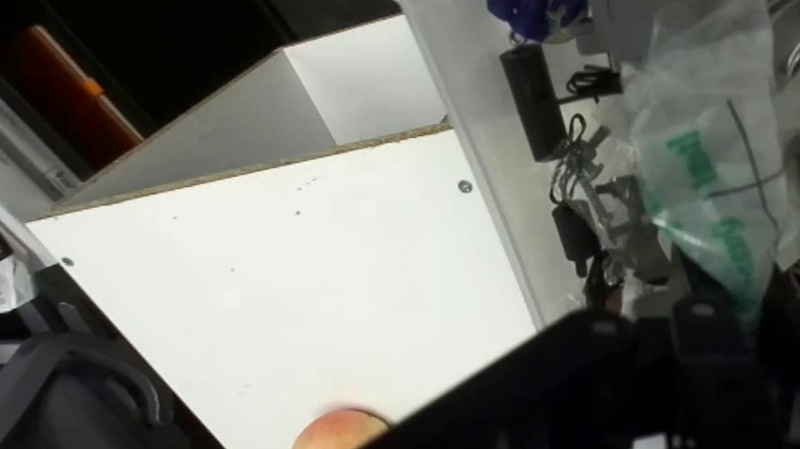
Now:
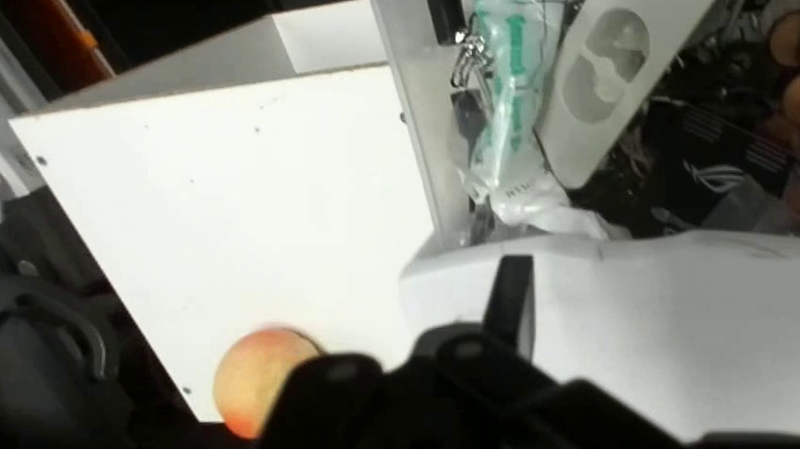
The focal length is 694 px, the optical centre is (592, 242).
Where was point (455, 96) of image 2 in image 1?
[555, 211]
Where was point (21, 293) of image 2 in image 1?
[66, 350]
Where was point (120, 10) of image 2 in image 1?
[121, 52]
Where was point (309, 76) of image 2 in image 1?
[354, 149]
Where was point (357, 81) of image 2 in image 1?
[412, 152]
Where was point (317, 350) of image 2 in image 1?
[388, 426]
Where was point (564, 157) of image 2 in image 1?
hidden
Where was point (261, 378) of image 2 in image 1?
out of view
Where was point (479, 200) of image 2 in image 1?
hidden
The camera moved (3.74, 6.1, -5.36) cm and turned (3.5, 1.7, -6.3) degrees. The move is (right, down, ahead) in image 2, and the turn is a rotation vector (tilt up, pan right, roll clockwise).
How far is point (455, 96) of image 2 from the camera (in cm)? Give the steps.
Match in image 1: (555, 211)
Lens distortion: small
With the camera's turn undone = (555, 211) rotated by (-3.5, -1.7, 6.3) degrees = (536, 248)
Shift in y = 248 - 96 = 152 px
Pixels from centre = 248 - 242 = 6 px
Depth = (focal length * move down - pixels from centre * move ahead) / shift = (694 * 6.1 - 6 * (-5.36)) / 152 = (4233.4 - (-32.16)) / 152 = 4265.56 / 152 = 28.1 cm
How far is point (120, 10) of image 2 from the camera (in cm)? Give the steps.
Match in image 1: (121, 52)
Lens distortion: small
With the camera's turn undone = (121, 52) rotated by (-3.5, -1.7, 6.3) degrees = (120, 42)
Shift in y = 42 - 10 = 32 px
Pixels from centre = 42 - 242 = -200 px
Depth = (focal length * move down - pixels from centre * move ahead) / shift = (694 * 6.1 - (-200) * (-5.36)) / 32 = (4233.4 - 1072) / 32 = 3161.4 / 32 = 98.8 cm
